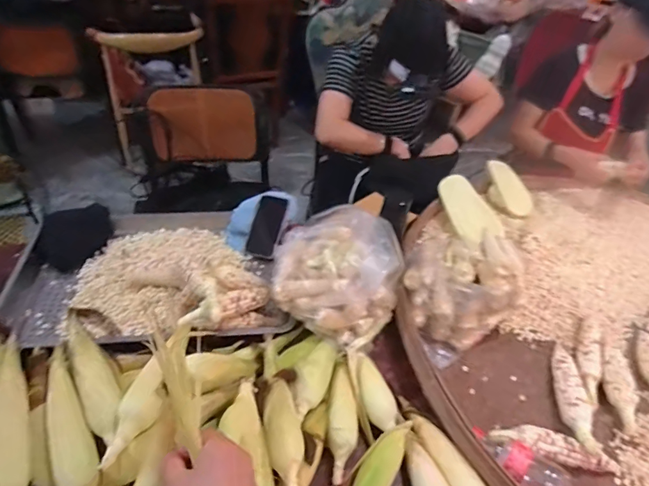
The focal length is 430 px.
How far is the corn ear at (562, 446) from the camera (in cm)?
74.9
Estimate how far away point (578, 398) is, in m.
0.807
